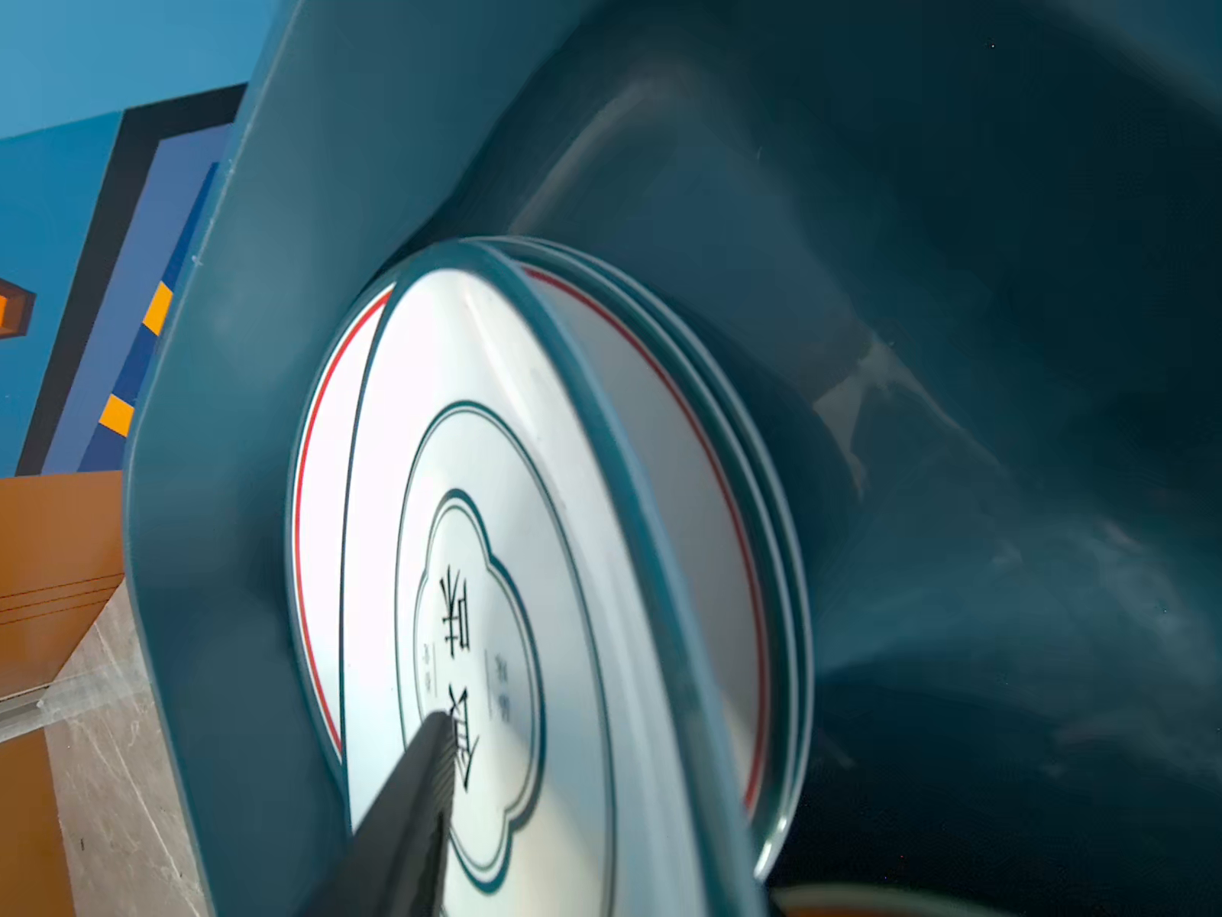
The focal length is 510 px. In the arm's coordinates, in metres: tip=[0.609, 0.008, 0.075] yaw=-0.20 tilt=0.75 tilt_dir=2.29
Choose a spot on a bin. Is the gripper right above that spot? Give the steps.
Bin: at (1011, 399)
Going straight down, the gripper lands at: (543, 741)
Gap right in the picture ~ 0.068 m
Gap up in the picture ~ 0.060 m
Picture right, in the arm's axes = (cos(yaw), sin(yaw)) = (cos(-0.20), sin(-0.20)) = (0.980, -0.199)
Picture up, in the arm's axes = (-sin(yaw), cos(yaw)) = (0.199, 0.980)
Move = gap right * picture right + gap up * picture up = 0.068 * (0.980, -0.199) + 0.060 * (0.199, 0.980) = (0.079, 0.045) m
Target = tip + move = (0.609, 0.008) + (0.079, 0.045) = (0.688, 0.053) m
Length of the move = sqrt(0.079**2 + 0.045**2) = 0.091 m
Lined up (within 0.02 m)? 0.091 >= 0.02, so no
